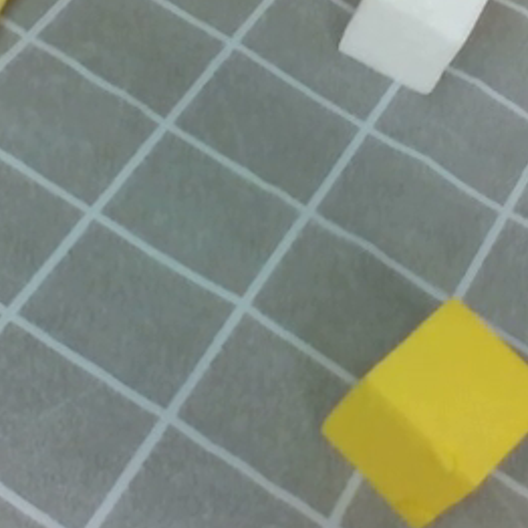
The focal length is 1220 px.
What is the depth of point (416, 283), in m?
0.340
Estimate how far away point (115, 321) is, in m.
0.313
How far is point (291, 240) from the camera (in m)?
0.338
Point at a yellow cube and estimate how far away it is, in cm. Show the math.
Pixel: (440, 412)
Edges: (369, 483), (507, 345)
Size in pixels = √((507 − 369)² + (483 − 345)²) = 195 px
Real size ≈ 4.8 cm
Depth = focal length × real size / size in pixels = 1220 × 4.8 / 195 = 30.0 cm
